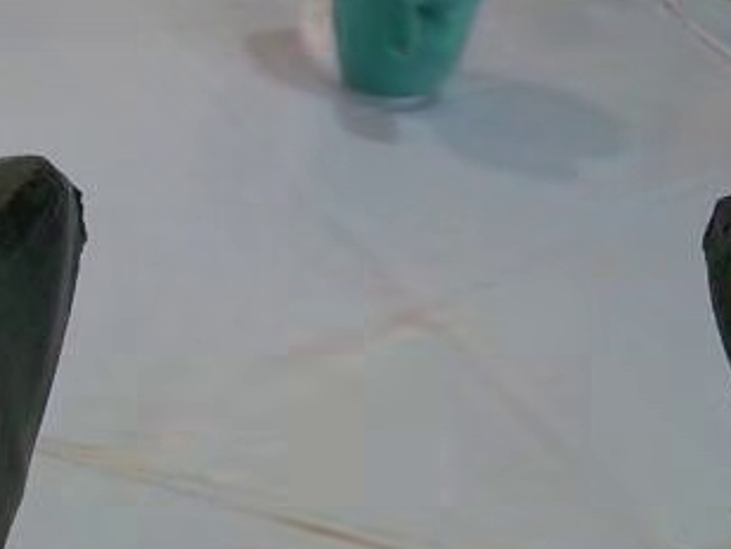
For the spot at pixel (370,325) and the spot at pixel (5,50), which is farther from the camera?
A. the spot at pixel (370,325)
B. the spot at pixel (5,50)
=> B
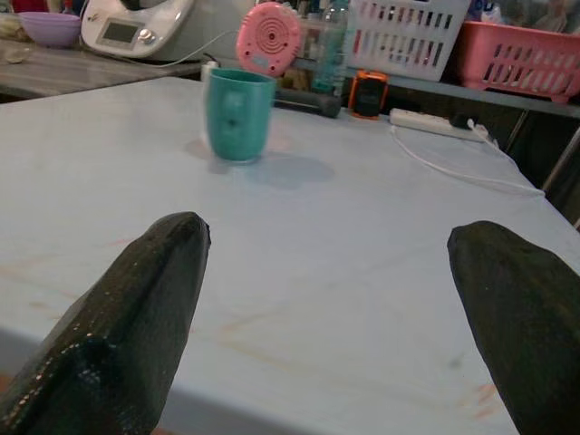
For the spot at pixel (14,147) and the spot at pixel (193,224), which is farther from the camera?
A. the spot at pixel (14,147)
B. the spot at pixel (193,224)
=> A
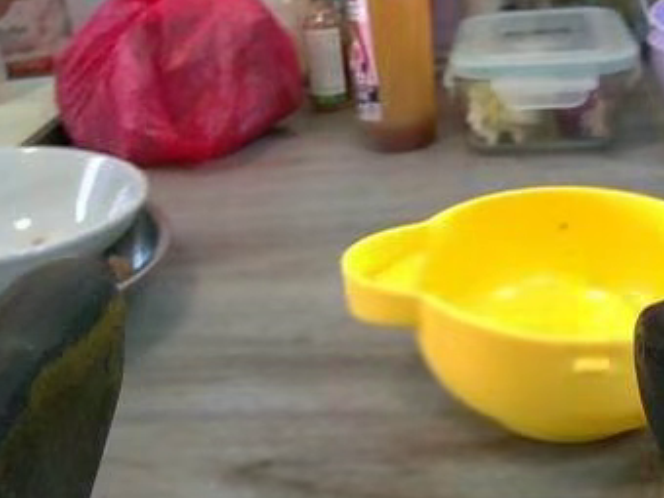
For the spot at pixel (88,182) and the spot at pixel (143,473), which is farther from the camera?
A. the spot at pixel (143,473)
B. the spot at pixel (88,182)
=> B
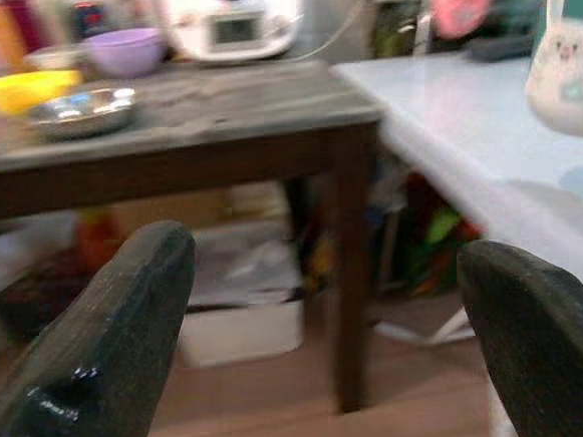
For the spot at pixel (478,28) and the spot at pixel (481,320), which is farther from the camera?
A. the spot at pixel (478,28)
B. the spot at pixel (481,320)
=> A
